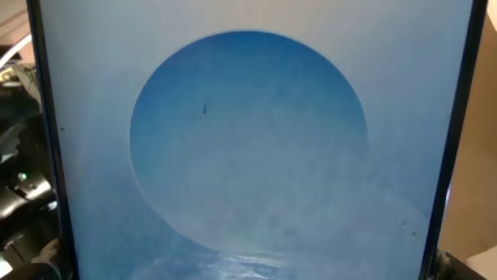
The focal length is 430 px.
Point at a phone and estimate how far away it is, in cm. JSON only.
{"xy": [255, 12], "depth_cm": 7.4}
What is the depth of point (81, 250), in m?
0.090
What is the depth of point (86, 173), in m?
0.084
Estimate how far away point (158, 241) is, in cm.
8.9
